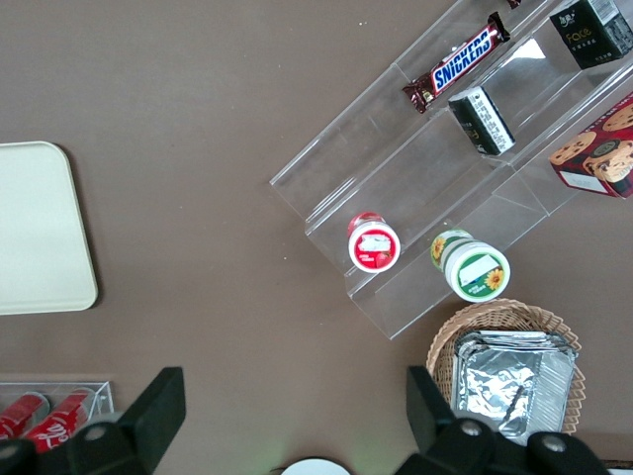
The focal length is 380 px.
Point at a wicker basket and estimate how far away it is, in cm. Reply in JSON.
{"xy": [501, 314], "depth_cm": 58.0}
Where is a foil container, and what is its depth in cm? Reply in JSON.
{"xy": [512, 376], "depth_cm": 56.0}
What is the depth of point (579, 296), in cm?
59.7
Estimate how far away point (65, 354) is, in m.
0.64
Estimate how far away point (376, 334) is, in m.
0.62
